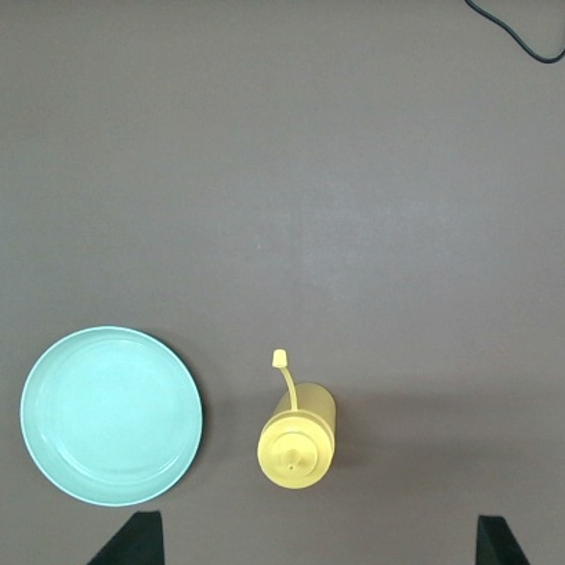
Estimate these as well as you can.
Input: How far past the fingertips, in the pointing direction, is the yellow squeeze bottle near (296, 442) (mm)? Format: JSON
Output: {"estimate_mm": 260}
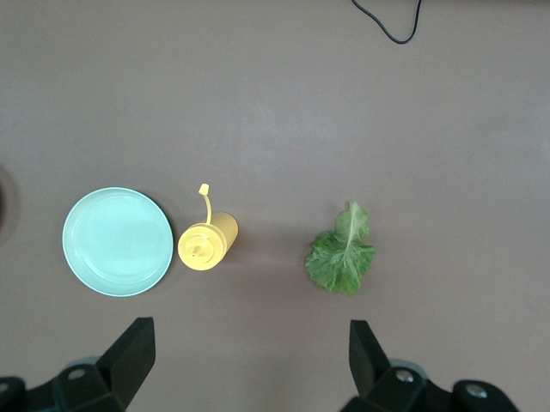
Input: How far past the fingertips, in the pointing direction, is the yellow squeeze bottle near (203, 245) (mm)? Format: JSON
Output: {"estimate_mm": 275}
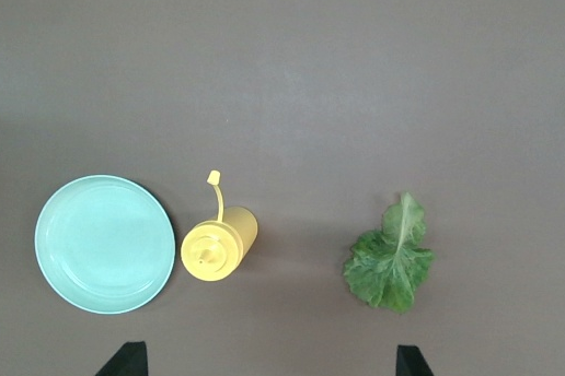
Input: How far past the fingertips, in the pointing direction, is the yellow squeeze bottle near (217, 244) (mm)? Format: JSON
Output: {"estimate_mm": 276}
